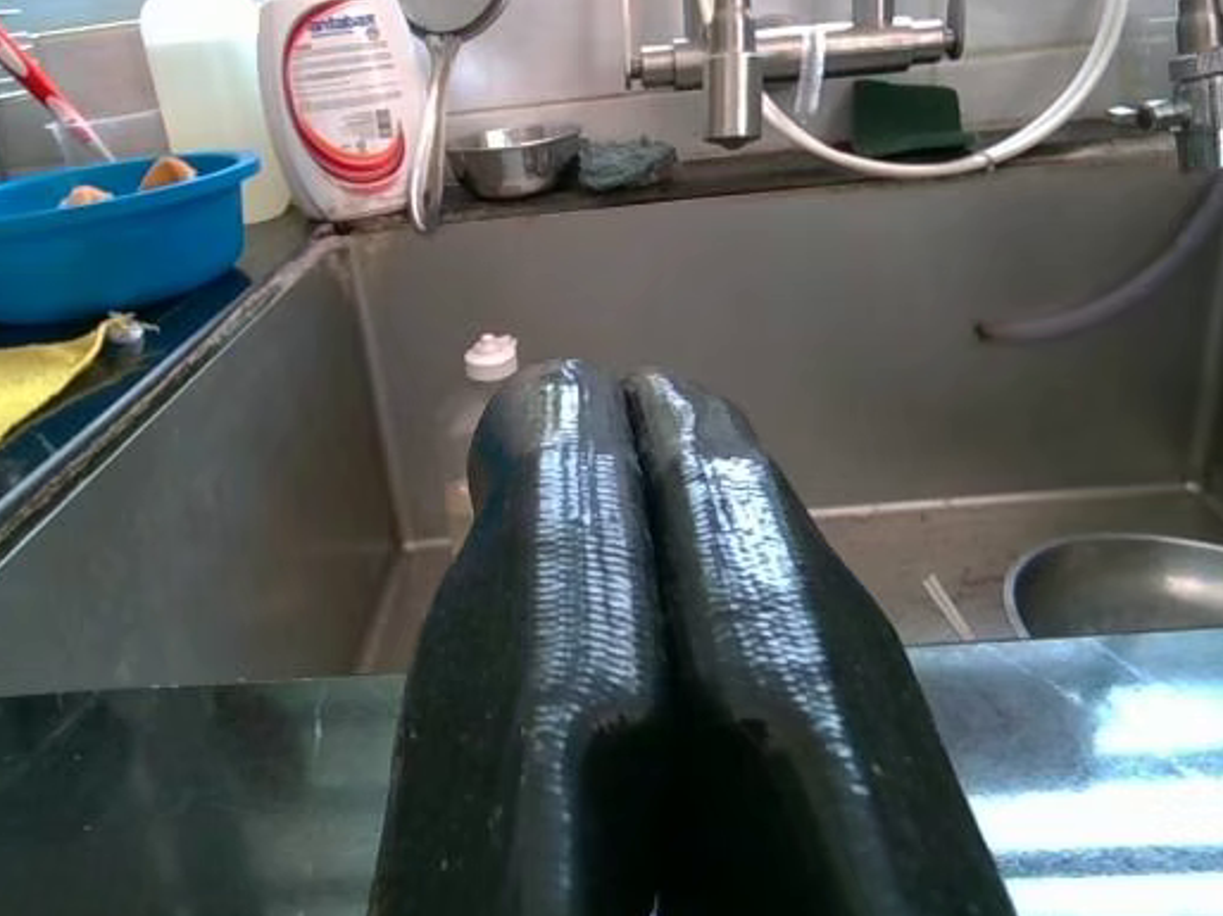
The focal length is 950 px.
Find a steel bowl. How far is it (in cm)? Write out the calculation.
Position in the image: (517, 160)
Edge pixels: (450, 162), (572, 162)
Apparent span = 572 − 450 = 122 px
Actual span ≈ 7.3 cm
Depth = focal length × actual span / apparent span = 950 × 7.3 / 122 = 56.8 cm
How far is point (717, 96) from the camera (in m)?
0.375
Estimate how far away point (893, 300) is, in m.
0.572
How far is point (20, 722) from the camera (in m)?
0.175
